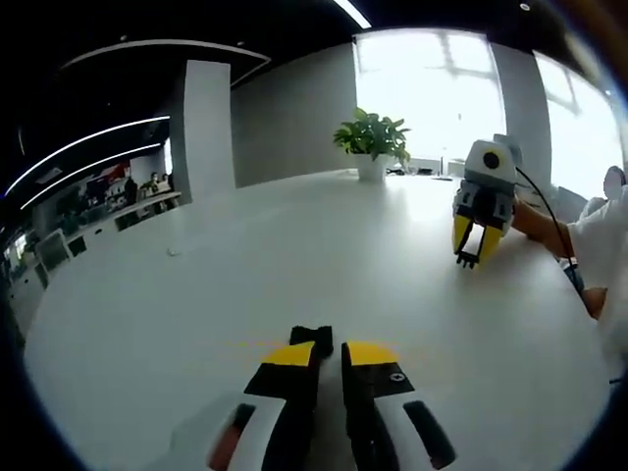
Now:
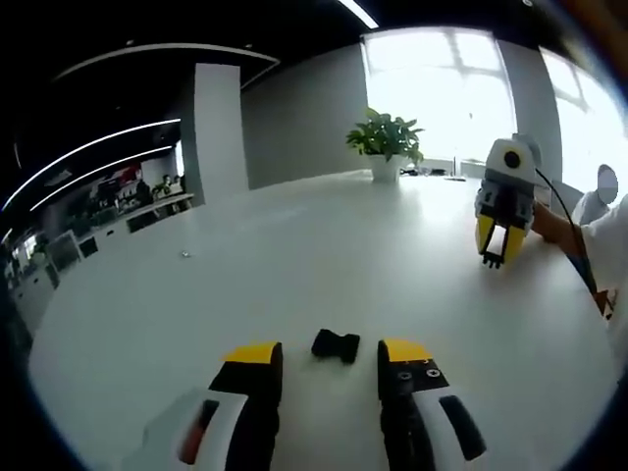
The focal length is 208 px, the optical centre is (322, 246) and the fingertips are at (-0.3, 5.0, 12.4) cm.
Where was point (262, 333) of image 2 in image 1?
[247, 330]
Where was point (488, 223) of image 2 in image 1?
[464, 223]
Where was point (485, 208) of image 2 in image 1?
[462, 209]
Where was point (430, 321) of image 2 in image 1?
[408, 319]
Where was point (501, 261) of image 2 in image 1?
[476, 261]
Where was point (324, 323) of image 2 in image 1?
[302, 318]
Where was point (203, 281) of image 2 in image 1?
[190, 278]
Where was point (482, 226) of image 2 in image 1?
[458, 226]
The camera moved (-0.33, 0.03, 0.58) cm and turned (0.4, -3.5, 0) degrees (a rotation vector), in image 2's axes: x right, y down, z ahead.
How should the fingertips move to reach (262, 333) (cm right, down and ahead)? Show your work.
In image 1: (247, 330)
Lens distortion: small
Corrected for the turn = (247, 330) rotated by (-0.4, 3.5, 0) degrees = (261, 330)
Disparity in y = 330 − 333 = -3 px, too small to triangulate
Estimated depth ≈ 13.6 cm
Right of the camera ≈ -4.3 cm
Down from the camera ≈ 6.2 cm
From the fingertips = (right, down, depth) − fingertips = (-4.3, 6.2, 13.6) − (-0.3, 5.0, 12.4) = (-4.0, 1.2, 1.2) cm
Between the fingers? maybe
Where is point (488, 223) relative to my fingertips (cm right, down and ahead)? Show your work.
In image 1: (464, 223)
Lens distortion: too large to triangulate
Estimated depth ≈ 18.9 cm
Right of the camera ≈ 19.6 cm
Down from the camera ≈ -2.8 cm
From the fingertips = (right, down, depth) − fingertips = (19.6, -2.8, 18.9) − (-0.3, 5.0, 12.4) = (19.9, -7.8, 6.5) cm
Between the fingers? no
